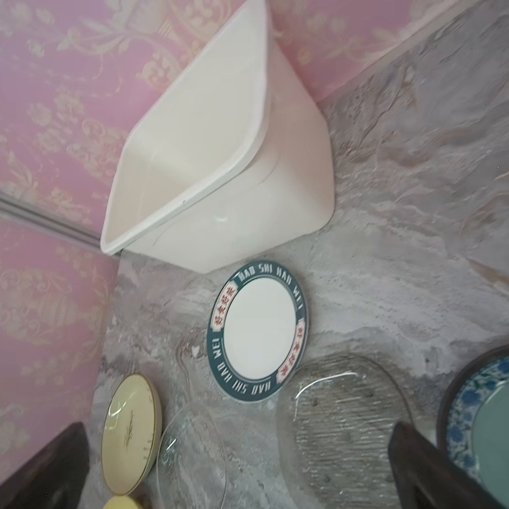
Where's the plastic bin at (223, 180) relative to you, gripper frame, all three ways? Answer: I'd say 1.3 centimetres left, 2.7 centimetres up and 23.5 centimetres forward.
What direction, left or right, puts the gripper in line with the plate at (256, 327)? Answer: Right, that's it.
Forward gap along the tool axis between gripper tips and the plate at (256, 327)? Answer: Roughly 28.8 centimetres ahead of the tips.
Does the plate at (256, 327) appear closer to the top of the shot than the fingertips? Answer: Yes.
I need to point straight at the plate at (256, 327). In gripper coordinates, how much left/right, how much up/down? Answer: The in-plane displacement from the gripper axis to the plate at (256, 327) amounts to 2.9 centimetres right and 17.5 centimetres down.
